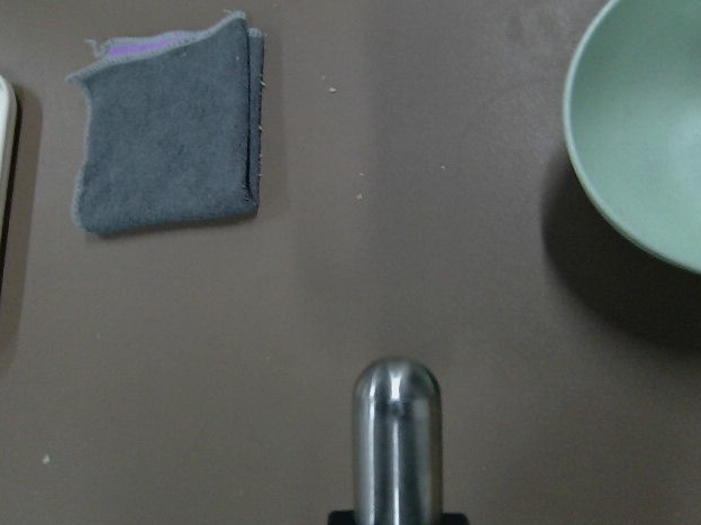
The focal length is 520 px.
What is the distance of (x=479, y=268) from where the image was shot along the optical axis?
0.256 m

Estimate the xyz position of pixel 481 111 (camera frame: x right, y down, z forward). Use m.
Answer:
(0.068, -0.079, 0.269)

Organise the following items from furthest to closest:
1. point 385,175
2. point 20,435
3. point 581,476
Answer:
point 20,435 > point 385,175 > point 581,476

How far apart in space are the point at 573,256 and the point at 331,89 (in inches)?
6.31

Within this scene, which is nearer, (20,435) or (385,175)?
(385,175)

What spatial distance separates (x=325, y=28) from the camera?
12.06 inches

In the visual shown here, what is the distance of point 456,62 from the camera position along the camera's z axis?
27.8cm

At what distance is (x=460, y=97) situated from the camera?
0.274 metres

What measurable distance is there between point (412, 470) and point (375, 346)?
137 mm

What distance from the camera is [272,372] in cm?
28.1

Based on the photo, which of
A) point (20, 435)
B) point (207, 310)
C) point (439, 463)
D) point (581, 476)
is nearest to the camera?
point (439, 463)

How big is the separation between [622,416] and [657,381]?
0.069 feet

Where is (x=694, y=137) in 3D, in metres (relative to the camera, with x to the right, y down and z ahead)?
(0.152, -0.055, 0.228)

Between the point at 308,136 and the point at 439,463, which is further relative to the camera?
the point at 308,136

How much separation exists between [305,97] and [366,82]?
3.8 centimetres

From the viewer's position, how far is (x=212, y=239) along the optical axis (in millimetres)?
306

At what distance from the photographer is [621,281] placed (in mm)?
235

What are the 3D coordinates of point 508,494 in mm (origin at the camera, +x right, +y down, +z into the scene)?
(71, 104, 233)

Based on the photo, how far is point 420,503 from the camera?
0.415 ft

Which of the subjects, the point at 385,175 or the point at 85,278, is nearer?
the point at 385,175

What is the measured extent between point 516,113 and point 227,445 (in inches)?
9.12

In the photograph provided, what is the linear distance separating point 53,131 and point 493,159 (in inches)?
11.74

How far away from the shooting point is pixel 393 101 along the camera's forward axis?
0.285 metres
